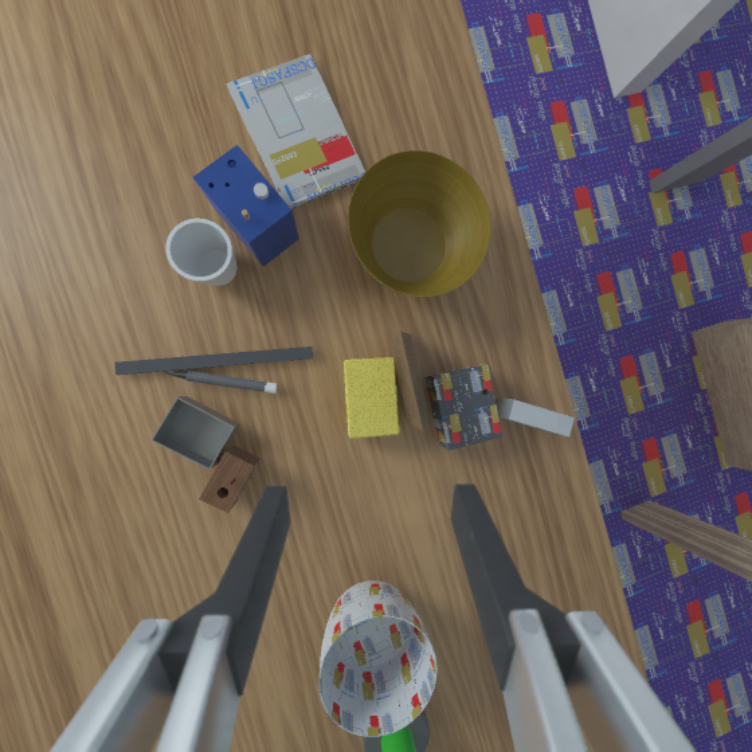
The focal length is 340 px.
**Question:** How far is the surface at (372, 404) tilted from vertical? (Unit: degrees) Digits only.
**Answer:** 90

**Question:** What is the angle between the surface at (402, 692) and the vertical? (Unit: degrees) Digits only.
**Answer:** 5

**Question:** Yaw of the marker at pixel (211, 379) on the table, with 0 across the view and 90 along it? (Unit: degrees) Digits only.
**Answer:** 9

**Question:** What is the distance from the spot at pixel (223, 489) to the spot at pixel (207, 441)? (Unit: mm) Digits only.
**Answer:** 65

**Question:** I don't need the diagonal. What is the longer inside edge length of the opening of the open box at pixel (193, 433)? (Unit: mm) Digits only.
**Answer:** 74

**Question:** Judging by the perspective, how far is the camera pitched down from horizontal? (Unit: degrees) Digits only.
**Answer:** 83

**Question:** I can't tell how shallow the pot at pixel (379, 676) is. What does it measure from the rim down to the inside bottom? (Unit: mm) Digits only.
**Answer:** 80

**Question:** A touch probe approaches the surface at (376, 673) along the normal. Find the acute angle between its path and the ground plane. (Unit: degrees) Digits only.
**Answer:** 14

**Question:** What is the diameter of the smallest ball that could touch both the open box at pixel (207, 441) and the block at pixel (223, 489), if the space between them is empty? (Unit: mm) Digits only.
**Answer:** 7

